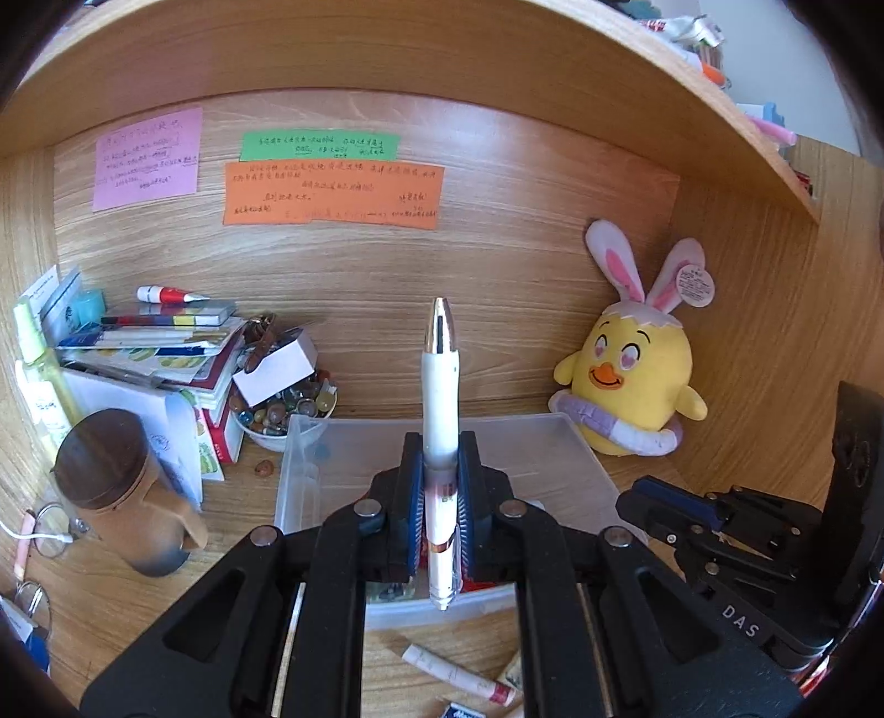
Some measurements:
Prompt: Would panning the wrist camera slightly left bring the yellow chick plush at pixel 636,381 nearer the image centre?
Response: no

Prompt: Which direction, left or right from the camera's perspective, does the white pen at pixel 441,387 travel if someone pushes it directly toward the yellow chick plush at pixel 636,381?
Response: right

